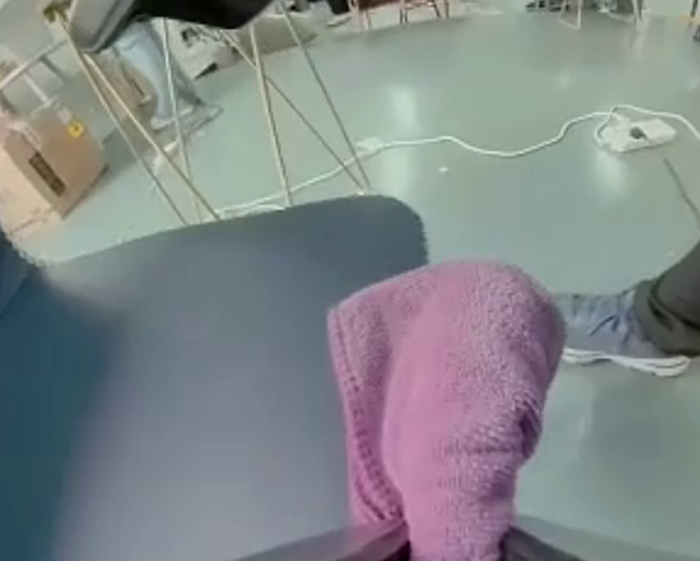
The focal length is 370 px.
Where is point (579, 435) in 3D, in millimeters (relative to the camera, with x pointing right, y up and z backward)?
(333, -227, -438)

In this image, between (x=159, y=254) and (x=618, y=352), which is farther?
(x=618, y=352)

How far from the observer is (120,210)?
144.3cm

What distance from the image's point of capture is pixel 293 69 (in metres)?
2.018

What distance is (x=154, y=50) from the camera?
1846mm

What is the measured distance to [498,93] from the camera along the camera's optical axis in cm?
118.1

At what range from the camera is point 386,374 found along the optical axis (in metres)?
0.104

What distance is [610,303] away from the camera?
0.470 metres

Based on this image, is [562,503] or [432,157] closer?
[562,503]

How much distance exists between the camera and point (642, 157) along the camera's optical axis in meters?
0.780

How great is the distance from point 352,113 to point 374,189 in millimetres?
537

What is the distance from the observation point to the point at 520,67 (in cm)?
131.3

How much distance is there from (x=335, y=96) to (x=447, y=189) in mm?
890

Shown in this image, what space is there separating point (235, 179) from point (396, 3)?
6.402 ft

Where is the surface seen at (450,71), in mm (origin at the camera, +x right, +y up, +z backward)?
(373, 879, -1416)

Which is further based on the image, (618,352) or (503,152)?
(503,152)

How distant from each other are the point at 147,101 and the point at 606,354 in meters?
3.433
